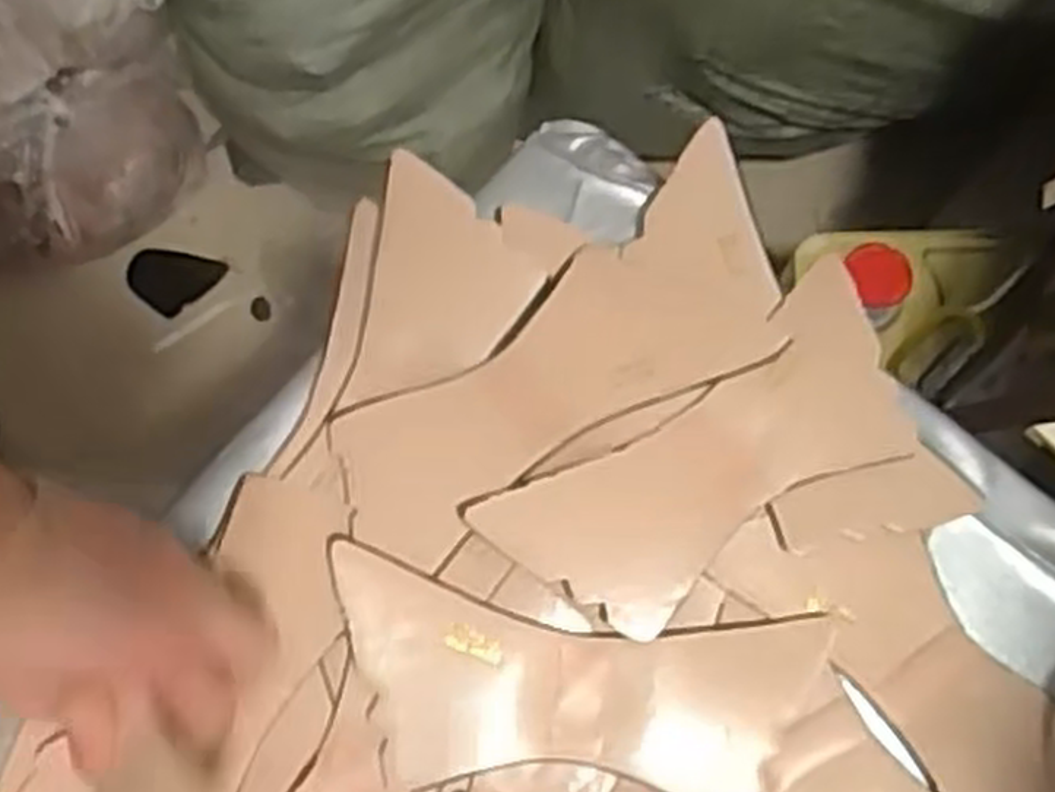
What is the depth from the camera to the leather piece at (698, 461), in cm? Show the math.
Edge pixels: (496, 548), (858, 298)
Real span parallel to the image plane ≈ 20.7 cm
Apparent span = √((858 − 496)² + (548 − 298)²) = 440 px
Focal length ≈ 1170 px
Distance from the camera = focal length × real span ÷ apparent span = 1170 × 20.7 ÷ 440 = 55.0 cm
